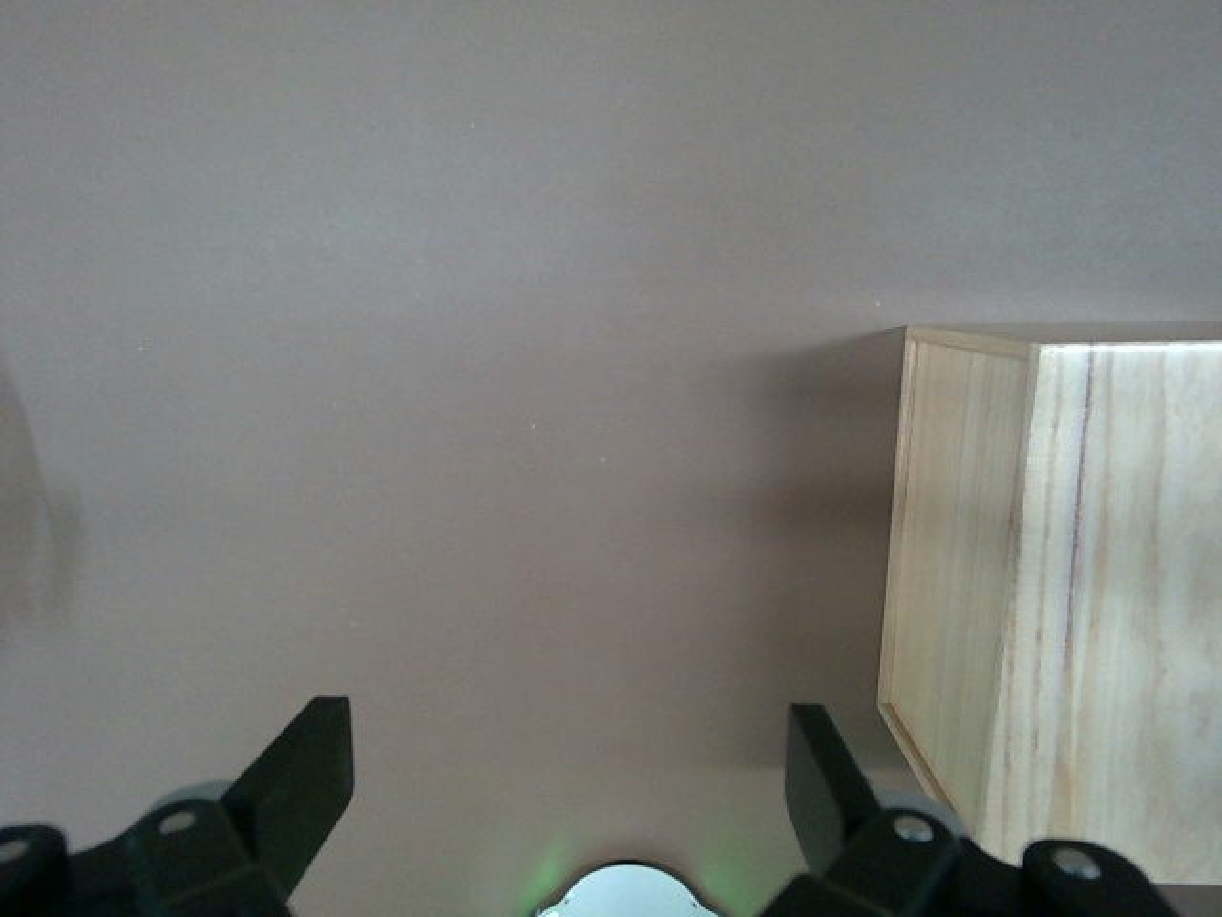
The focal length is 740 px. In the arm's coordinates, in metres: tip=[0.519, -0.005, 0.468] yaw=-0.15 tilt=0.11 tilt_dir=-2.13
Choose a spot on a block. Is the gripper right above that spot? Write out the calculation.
Block: pixel (1051, 677)
Where the gripper would land: (629, 435)
Error right in the image ~ 0.256 m
Error up in the image ~ -0.119 m
Image right, in the arm's axes = (cos(yaw), sin(yaw)) = (cos(-0.15), sin(-0.15)) = (0.989, -0.149)
Image up, in the arm's axes = (-sin(yaw), cos(yaw)) = (0.149, 0.989)
Move = error right * image right + error up * image up = 0.256 * (0.989, -0.149) + (-0.119) * (0.149, 0.989) = (0.235, -0.156) m
Goal = tip + move = (0.519, -0.005) + (0.235, -0.156) = (0.754, -0.161) m
Length of the move = sqrt(0.235**2 + (-0.156)**2) = 0.282 m
Lined up (within 0.02 m)? 0.282 >= 0.02, so no
